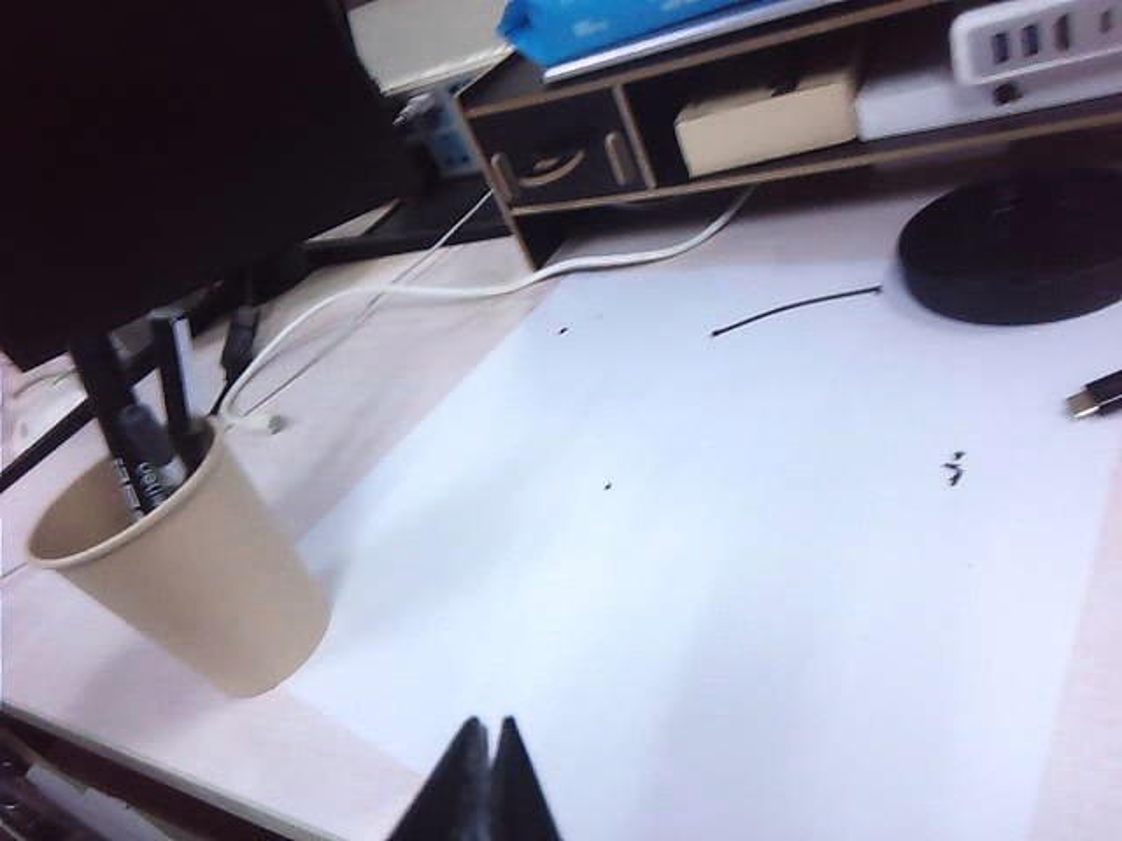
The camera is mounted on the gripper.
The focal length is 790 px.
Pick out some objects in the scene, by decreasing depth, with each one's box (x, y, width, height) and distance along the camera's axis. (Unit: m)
1. black USB connector: [209, 305, 50, 110], 0.591 m
2. white box: [675, 47, 182, 130], 0.409 m
3. white box: [856, 37, 266, 103], 0.374 m
4. black round base: [898, 170, 224, 154], 0.336 m
5. white power strip: [950, 0, 172, 84], 0.331 m
6. black pen: [151, 308, 52, 163], 0.284 m
7. white paper sheet: [288, 223, 834, 618], 0.281 m
8. brown paper cup: [28, 426, 302, 270], 0.278 m
9. black pen: [119, 403, 69, 105], 0.259 m

